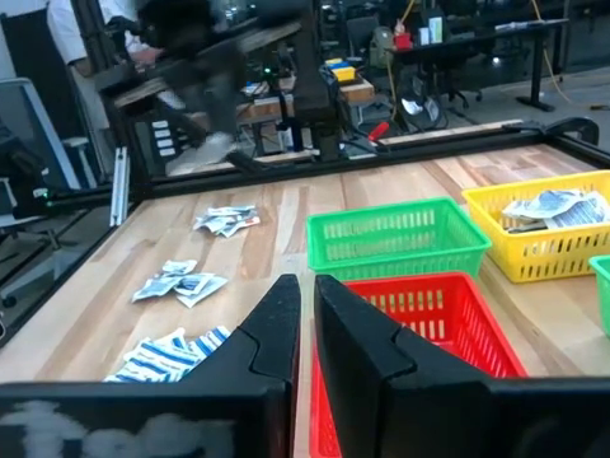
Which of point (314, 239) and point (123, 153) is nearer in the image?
point (314, 239)

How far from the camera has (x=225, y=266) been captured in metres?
0.487

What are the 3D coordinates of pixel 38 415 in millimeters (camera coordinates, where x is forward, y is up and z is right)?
(32, -15, -22)

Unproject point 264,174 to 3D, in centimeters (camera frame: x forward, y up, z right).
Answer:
(75.7, 9.9, -7.5)

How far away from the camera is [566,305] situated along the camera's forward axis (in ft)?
1.135

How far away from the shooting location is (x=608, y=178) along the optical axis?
439mm

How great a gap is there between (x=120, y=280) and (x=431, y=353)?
491 millimetres

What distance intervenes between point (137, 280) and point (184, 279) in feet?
0.221

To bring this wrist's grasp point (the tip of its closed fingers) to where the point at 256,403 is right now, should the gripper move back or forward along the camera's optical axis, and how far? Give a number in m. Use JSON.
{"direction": "back", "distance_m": 0.076}

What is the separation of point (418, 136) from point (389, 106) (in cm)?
317.3

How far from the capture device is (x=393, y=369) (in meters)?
0.063

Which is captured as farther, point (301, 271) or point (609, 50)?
point (609, 50)

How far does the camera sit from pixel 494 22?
13.959 feet

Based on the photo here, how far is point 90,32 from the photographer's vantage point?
0.638 meters

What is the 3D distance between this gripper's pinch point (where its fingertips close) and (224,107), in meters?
0.252

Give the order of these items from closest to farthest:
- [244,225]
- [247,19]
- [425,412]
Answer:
[425,412] < [247,19] < [244,225]

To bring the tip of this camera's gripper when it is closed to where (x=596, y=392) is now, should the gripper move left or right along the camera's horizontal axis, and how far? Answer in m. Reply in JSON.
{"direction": "right", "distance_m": 0.022}

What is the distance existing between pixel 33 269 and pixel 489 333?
278.3 cm

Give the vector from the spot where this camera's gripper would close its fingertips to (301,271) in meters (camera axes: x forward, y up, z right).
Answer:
(0.345, -0.028, -0.007)

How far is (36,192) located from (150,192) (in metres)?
0.238

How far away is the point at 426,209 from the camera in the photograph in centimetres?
44.5

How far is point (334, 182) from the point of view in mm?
707

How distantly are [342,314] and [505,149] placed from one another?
0.750 m

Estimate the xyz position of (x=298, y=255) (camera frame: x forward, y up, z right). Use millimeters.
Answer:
(491, -31, -9)

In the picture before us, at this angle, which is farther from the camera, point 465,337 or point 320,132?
point 320,132

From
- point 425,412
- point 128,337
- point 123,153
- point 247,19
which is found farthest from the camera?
point 123,153

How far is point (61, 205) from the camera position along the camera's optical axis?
792 millimetres
